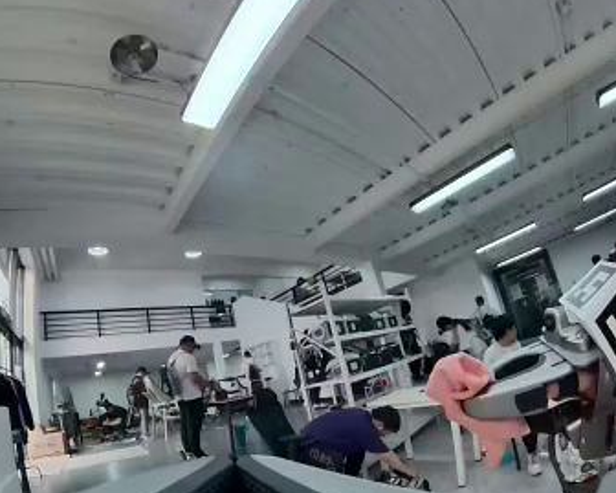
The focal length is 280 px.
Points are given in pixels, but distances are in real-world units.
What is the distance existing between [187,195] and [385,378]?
2.904m

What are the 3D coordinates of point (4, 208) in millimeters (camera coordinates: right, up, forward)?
(-2336, 506, 1429)

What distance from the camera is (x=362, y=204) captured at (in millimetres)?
3300

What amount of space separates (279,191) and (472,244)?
4.168 m

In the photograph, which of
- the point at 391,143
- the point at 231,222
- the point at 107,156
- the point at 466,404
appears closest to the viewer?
the point at 466,404

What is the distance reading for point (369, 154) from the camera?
2.678 m

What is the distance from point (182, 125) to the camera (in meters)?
1.735

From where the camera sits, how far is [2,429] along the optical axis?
30.60 inches

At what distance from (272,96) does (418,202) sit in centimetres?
191.1

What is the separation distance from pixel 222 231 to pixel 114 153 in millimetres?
1435

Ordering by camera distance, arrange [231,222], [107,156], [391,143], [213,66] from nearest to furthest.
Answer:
[213,66]
[107,156]
[391,143]
[231,222]

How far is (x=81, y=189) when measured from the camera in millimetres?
1744

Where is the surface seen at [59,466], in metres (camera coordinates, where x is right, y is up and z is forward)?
(-3.422, -3.027, 2.020)

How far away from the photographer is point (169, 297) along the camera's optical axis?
507.0 centimetres

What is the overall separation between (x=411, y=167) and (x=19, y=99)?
3155 mm

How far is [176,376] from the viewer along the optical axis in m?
2.731

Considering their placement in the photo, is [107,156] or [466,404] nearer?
[466,404]

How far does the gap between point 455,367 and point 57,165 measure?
232.8cm

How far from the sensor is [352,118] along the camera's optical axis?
2.218 meters

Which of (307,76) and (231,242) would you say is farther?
(231,242)

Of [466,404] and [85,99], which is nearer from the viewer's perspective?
[466,404]

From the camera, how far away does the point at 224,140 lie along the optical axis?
5.762ft

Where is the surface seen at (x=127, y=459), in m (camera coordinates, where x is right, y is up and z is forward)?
(-2.458, -2.983, 2.563)
